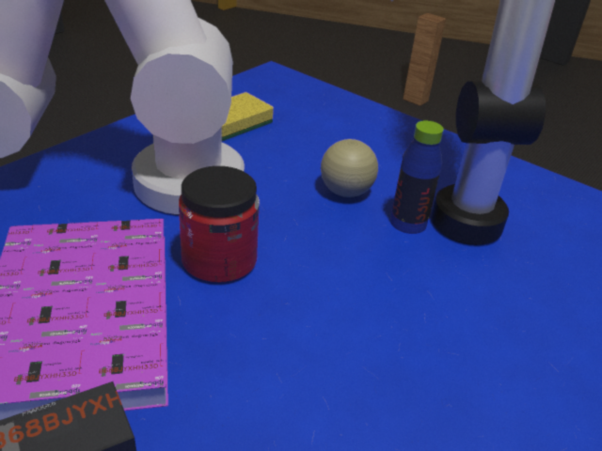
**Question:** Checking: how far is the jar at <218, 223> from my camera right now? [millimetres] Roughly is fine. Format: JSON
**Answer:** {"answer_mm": 590}

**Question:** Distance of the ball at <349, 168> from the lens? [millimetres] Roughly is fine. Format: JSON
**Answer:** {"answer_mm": 738}

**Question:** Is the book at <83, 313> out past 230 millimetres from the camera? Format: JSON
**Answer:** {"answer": true}

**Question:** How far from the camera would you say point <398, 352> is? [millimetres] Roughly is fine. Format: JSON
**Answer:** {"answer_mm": 582}

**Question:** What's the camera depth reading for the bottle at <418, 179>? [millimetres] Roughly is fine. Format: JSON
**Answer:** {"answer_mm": 689}

